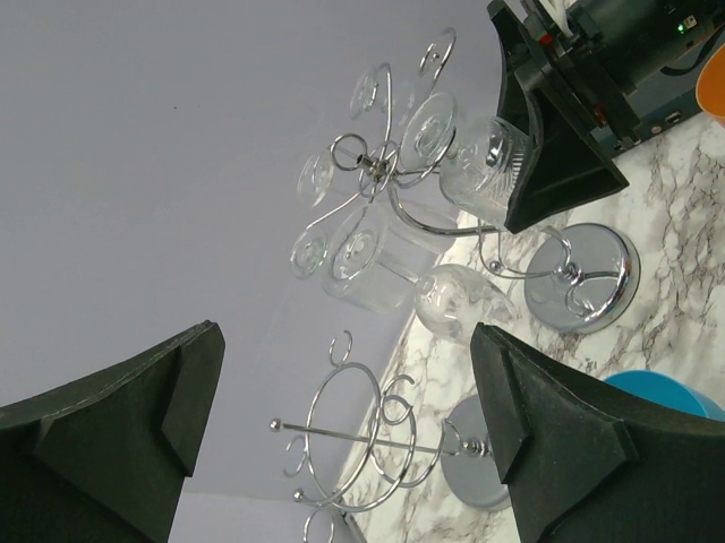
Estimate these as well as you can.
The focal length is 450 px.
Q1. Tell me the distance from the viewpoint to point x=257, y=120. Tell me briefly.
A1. From the lens, point x=257, y=120 is about 64.8 centimeters away.

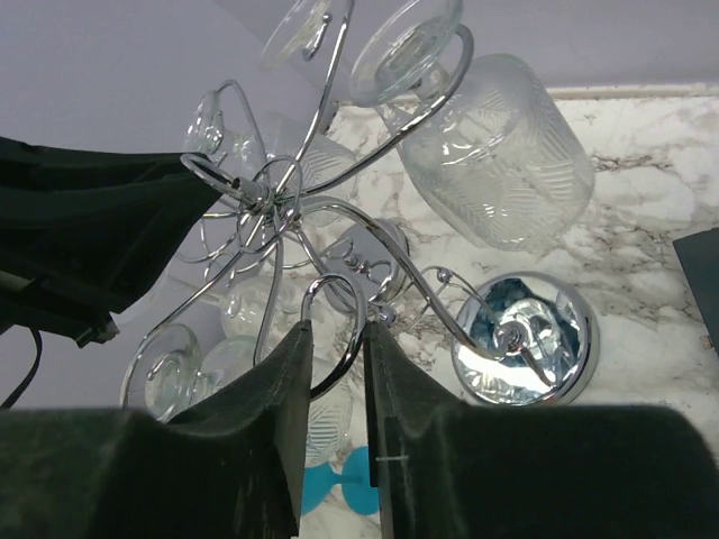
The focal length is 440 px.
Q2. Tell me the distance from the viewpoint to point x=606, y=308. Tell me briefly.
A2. From the lens, point x=606, y=308 is about 40.7 centimeters away.

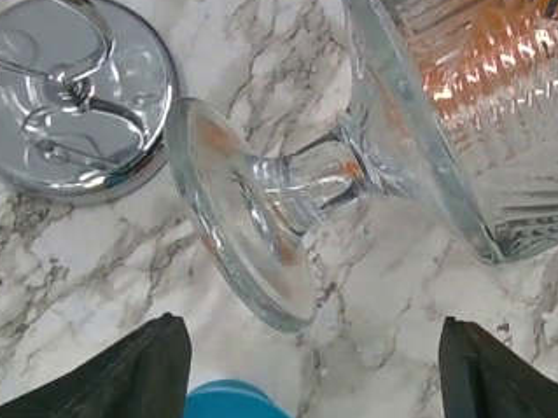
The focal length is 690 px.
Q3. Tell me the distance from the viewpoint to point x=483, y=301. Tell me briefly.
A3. From the lens, point x=483, y=301 is about 47.6 centimeters away.

